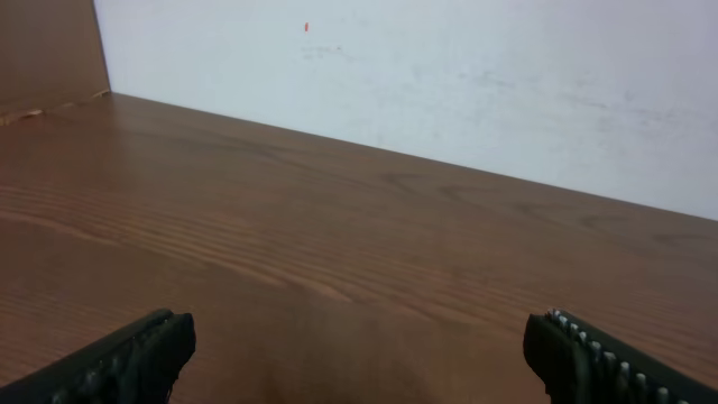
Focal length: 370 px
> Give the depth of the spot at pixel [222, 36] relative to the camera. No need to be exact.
approx. 570 millimeters
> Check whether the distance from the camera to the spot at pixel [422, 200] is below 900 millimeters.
yes
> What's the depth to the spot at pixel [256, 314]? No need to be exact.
approx. 294 millimeters
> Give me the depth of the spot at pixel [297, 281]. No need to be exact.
approx. 332 millimeters
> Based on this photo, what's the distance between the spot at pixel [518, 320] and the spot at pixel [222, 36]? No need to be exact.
approx. 570 millimeters
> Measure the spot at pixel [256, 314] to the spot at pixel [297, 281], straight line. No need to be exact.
approx. 50 millimeters
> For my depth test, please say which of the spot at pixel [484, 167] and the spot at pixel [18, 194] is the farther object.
the spot at pixel [484, 167]
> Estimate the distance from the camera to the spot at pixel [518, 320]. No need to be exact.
approx. 334 millimeters
